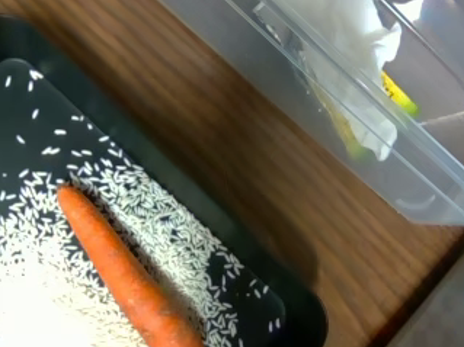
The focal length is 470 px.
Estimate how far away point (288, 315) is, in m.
0.32
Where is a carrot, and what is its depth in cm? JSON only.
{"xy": [159, 323], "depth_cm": 27.7}
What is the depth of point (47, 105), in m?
0.29
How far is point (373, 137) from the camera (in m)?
0.27
